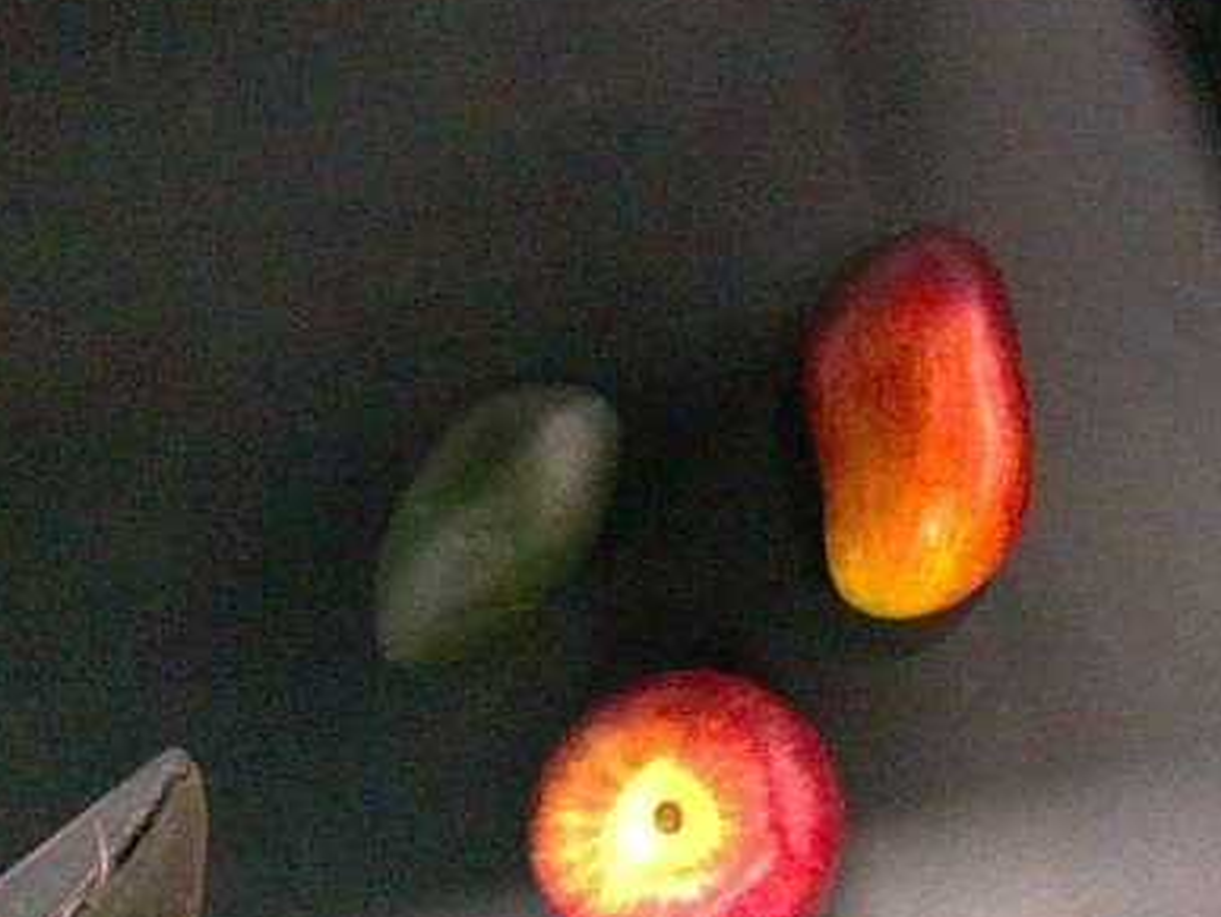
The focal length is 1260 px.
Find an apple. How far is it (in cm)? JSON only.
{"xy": [687, 826], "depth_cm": 30.2}
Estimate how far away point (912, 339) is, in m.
0.359
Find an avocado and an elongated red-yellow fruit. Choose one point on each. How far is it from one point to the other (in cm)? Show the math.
Avocado: at (501, 520), depth: about 36.2 cm
Elongated red-yellow fruit: at (918, 415), depth: about 35.2 cm
Offset in the image plane: about 12.1 cm
Depth offset = 36.2 - 35.2 = 1.0 cm
Straight-line distance = sqrt(offset in the image plane^2 + depth offset^2) = sqrt(12.1^2 + 1.0^2) = 12.1 cm
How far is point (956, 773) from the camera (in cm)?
35.8
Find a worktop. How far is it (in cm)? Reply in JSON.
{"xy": [83, 166], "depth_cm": 50.6}
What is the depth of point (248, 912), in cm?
37.5
